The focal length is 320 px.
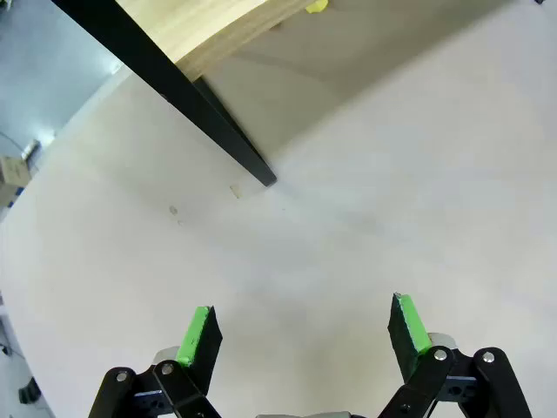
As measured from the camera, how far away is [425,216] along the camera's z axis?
8.96 inches

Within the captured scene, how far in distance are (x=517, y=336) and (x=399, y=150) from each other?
0.622ft

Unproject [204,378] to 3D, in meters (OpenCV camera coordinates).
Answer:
(-0.029, 0.062, 0.107)

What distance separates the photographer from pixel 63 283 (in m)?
0.28

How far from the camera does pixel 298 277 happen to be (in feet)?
0.79

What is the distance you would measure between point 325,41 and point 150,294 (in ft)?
0.92

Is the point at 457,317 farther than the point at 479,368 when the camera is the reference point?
Yes

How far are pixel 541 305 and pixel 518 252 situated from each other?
55mm

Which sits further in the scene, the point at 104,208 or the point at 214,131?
the point at 104,208

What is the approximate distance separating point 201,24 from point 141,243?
0.22 metres

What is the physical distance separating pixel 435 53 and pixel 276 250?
229 millimetres

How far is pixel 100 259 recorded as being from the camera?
0.28 m

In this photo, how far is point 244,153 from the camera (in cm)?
18.1

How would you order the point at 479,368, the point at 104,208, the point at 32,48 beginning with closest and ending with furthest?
1. the point at 479,368
2. the point at 104,208
3. the point at 32,48

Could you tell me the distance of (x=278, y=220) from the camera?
0.25m

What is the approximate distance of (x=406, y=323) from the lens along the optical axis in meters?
0.11

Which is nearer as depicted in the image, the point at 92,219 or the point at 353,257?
the point at 353,257

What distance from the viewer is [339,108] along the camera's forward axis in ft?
0.82

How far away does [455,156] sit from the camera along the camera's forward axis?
228mm

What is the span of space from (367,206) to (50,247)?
1.110 ft

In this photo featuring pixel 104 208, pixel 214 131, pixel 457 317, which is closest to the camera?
pixel 214 131

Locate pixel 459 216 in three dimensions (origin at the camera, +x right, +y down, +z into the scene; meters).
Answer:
(0.140, 0.002, 0.222)

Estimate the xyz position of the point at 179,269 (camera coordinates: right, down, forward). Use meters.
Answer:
(-0.087, 0.047, 0.258)
